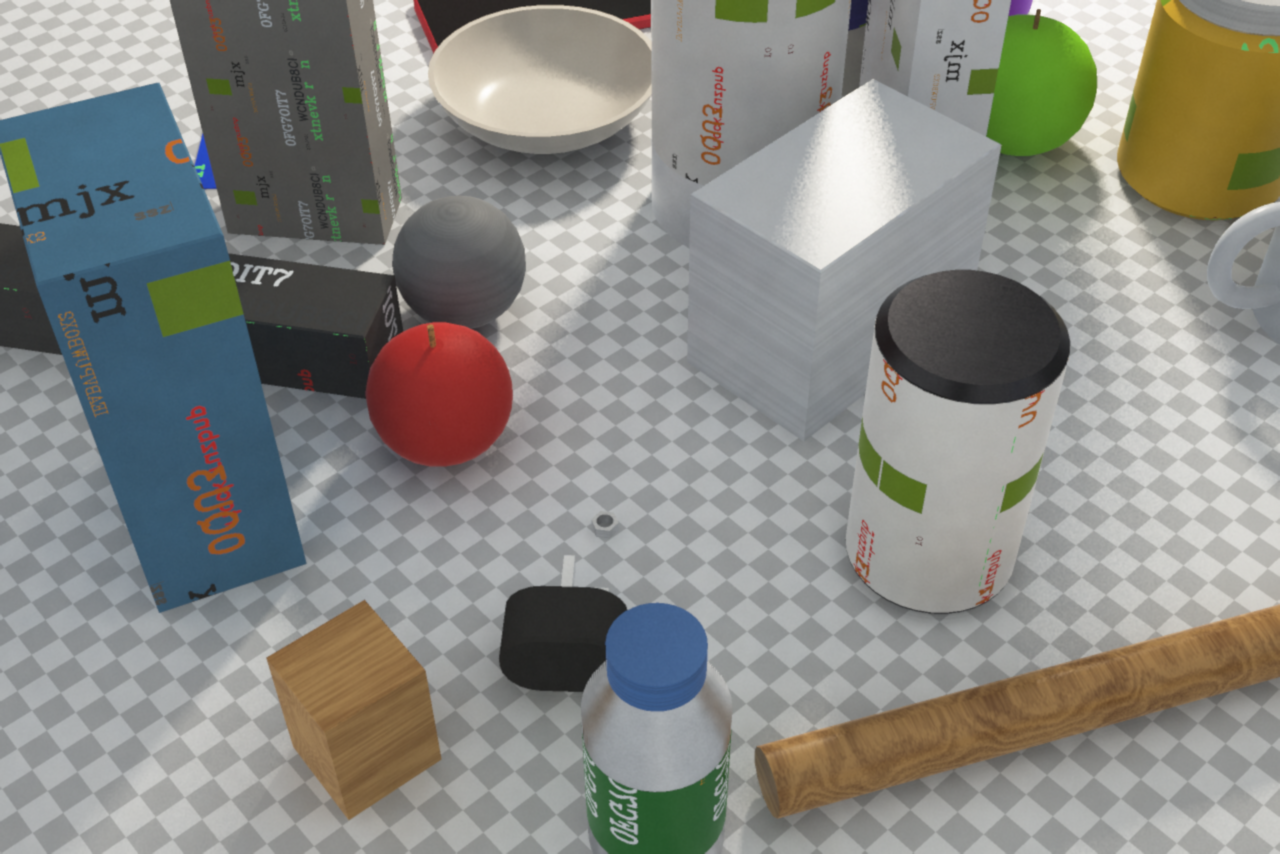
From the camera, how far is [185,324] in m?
0.516

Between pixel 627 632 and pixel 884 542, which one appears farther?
pixel 884 542

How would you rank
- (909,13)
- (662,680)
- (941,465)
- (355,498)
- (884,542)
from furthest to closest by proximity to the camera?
1. (909,13)
2. (355,498)
3. (884,542)
4. (941,465)
5. (662,680)

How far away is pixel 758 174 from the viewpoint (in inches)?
25.08

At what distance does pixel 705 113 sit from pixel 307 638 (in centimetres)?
30.2

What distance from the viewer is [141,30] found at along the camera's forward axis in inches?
34.98

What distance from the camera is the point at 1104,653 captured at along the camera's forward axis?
562 mm

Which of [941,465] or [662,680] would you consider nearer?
[662,680]

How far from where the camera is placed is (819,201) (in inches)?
24.59

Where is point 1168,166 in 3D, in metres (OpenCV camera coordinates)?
(0.251, -0.124, 0.748)

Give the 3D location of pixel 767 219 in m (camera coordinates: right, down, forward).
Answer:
(0.050, -0.081, 0.617)

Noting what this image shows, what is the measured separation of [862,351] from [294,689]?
278 mm

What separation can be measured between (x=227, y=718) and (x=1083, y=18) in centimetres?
61.4

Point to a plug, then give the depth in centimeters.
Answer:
(557, 633), 55.5 centimeters

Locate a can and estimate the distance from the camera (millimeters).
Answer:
(952,437), 527 millimeters

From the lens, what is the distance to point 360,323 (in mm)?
661

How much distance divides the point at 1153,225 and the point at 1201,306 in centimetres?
5.9

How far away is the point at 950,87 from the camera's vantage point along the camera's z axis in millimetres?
707

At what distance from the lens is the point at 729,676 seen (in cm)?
58.2
